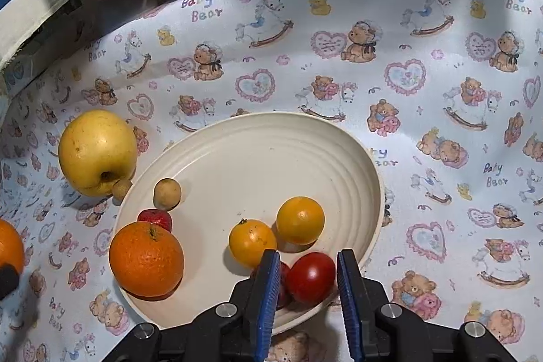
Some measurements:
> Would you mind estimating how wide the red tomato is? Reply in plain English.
The real-world width of the red tomato is close to 2.6 centimetres.
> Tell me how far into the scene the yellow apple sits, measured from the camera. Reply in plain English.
The yellow apple is at a depth of 19.0 centimetres.
